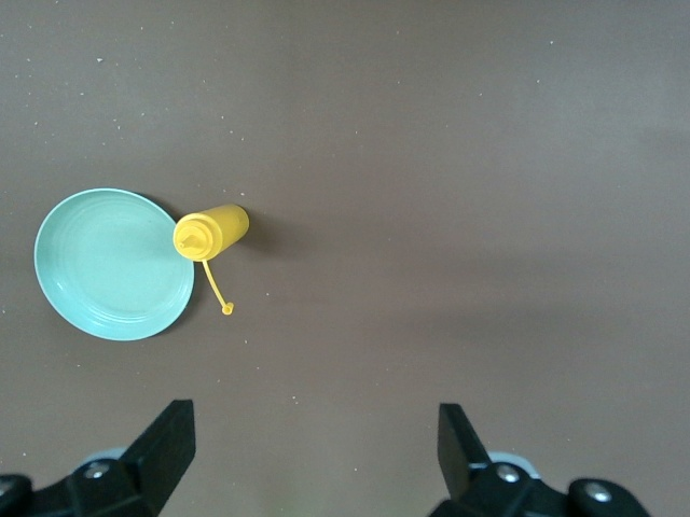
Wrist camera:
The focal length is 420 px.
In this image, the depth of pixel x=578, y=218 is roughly 55.0 centimeters.
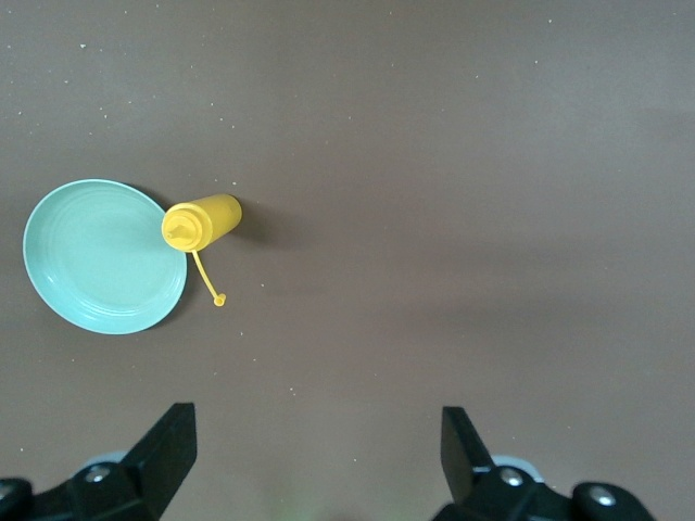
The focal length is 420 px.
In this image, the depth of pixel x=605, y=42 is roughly 49.7 centimeters.
